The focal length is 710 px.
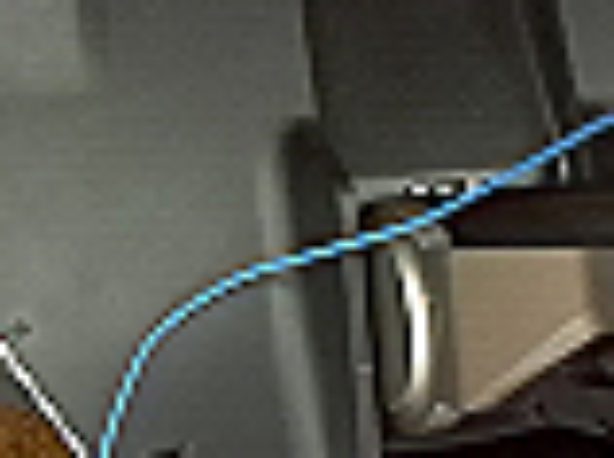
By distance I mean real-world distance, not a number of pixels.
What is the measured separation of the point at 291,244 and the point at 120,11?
0.176 meters

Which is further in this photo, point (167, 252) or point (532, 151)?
point (532, 151)

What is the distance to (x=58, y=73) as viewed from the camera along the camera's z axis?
0.404 metres

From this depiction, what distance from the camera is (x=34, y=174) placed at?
15.52 inches

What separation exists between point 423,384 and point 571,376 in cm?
8.8

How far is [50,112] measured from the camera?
0.401m

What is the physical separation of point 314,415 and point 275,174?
0.451 ft

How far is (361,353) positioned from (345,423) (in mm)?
38

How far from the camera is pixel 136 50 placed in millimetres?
416

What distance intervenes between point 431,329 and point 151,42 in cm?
23.3

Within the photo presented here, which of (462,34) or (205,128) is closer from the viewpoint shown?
(205,128)

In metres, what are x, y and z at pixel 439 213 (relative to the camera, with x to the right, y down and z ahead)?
(0.069, -0.009, 0.373)

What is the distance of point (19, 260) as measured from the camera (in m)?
0.387

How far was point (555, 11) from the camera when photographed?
50.4 centimetres

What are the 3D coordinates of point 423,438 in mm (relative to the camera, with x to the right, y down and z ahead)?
(65, 117, 408)

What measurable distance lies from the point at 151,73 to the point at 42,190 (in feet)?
0.306

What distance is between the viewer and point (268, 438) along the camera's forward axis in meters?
0.391

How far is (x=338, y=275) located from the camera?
1.277ft

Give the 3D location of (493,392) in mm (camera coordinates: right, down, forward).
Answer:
(81, 71, 317)

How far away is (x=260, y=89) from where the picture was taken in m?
0.427
